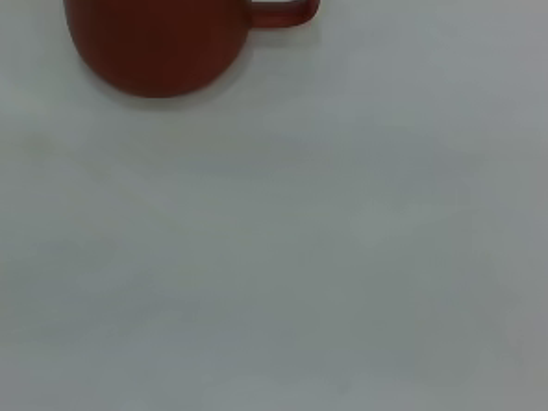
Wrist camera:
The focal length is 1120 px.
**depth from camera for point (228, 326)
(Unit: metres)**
0.513 metres.

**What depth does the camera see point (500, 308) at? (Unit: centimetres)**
52.2 centimetres.

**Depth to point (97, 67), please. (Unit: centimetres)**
56.3 centimetres.

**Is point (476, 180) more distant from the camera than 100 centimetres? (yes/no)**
No.

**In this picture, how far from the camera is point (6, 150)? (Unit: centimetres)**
55.6 centimetres.

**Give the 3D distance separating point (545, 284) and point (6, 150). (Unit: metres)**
0.266 metres.

